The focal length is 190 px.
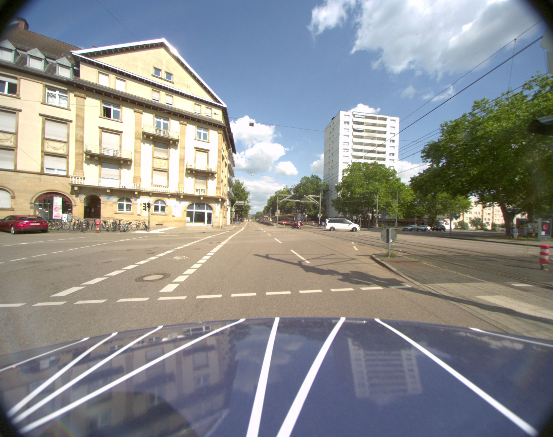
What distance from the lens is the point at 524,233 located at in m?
27.3

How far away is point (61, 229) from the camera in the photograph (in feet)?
58.7

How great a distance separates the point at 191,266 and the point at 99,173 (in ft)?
78.7

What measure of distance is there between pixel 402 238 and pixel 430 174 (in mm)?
14532

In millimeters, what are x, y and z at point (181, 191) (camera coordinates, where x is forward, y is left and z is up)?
(26196, 12986, 3883)

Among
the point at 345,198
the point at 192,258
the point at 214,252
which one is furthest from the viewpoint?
the point at 345,198

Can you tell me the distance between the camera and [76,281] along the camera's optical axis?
522cm

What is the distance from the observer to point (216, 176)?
28.9m

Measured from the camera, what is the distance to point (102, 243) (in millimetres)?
11992

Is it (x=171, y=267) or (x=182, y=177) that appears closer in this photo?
(x=171, y=267)

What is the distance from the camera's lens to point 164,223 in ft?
83.8

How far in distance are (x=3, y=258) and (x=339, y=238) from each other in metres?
19.7

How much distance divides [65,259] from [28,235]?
43.8 feet

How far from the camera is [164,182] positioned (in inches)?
1011

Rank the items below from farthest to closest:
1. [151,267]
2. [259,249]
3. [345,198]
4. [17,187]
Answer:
[345,198] → [17,187] → [259,249] → [151,267]

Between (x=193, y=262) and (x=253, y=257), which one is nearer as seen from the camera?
(x=193, y=262)

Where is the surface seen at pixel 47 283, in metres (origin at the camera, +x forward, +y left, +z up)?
(5.05, 5.98, -1.62)

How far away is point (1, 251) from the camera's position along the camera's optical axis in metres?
9.00

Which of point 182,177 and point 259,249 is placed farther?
point 182,177

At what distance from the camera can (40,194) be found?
1961 centimetres

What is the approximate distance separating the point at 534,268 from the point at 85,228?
92.6 feet

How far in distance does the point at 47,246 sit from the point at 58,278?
27.8ft

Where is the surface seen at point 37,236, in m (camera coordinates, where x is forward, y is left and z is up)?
(15.31, 18.91, -1.24)
